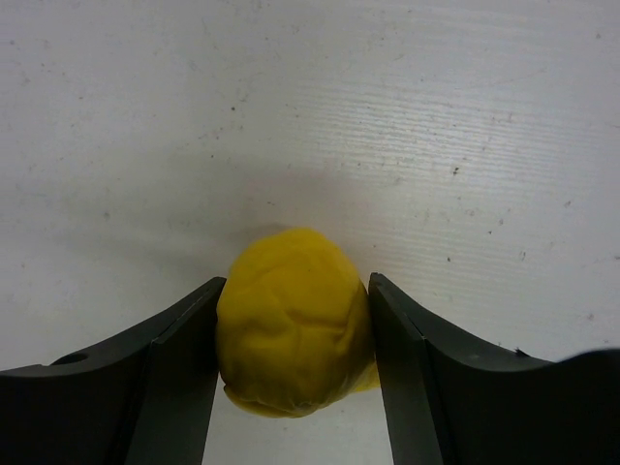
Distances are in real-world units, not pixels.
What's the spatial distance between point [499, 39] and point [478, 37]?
9 mm.
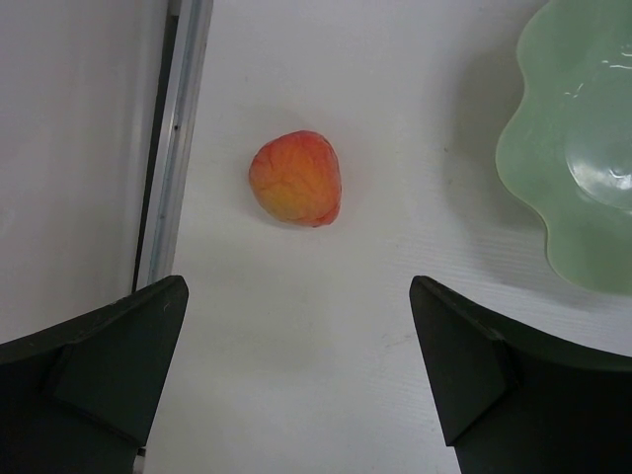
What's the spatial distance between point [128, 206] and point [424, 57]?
287 mm.
